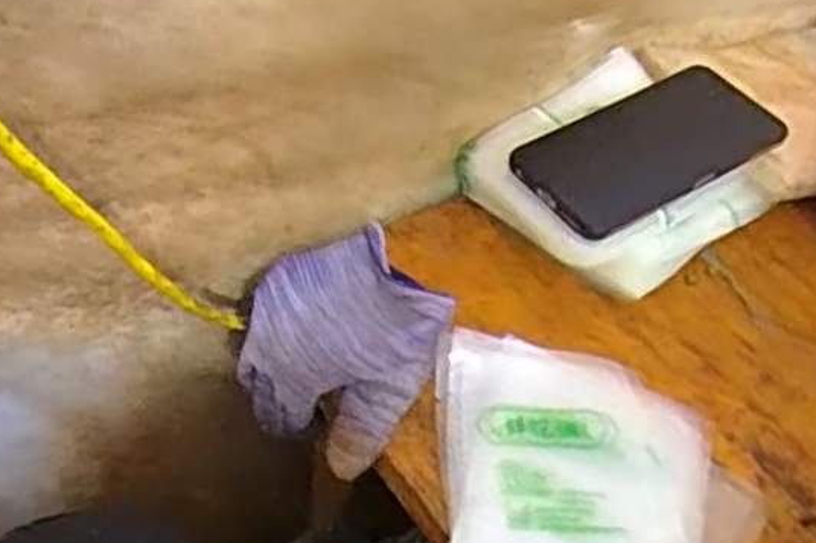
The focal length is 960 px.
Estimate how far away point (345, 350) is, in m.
0.490
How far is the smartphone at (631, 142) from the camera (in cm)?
57.3
